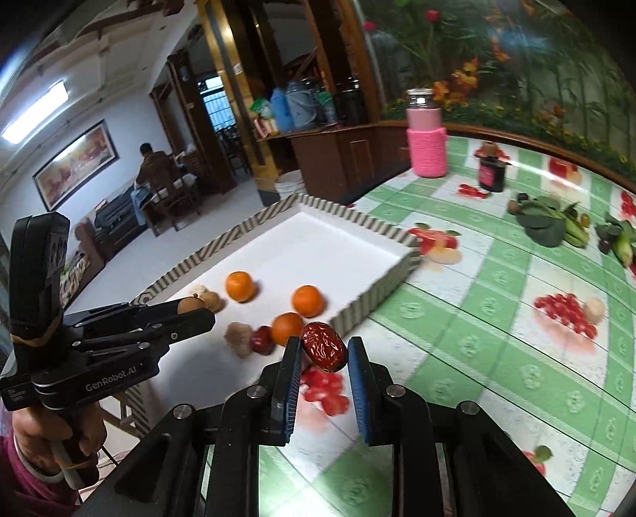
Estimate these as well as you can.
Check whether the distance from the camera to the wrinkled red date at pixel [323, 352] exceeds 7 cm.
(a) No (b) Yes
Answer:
(b)
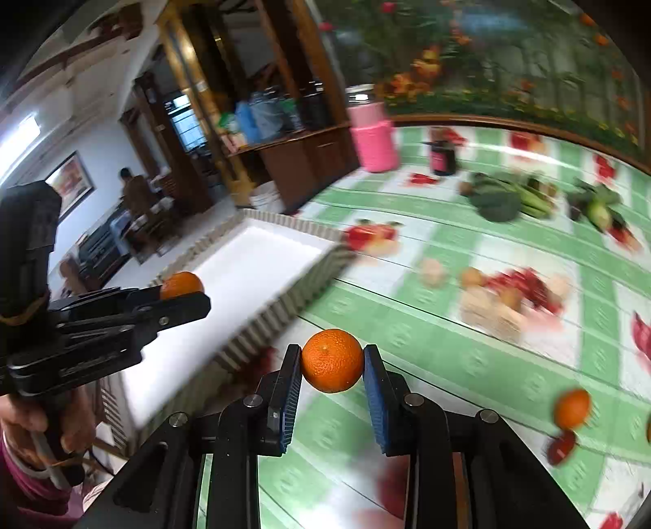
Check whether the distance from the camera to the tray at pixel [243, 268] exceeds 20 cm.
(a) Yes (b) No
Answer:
(a)
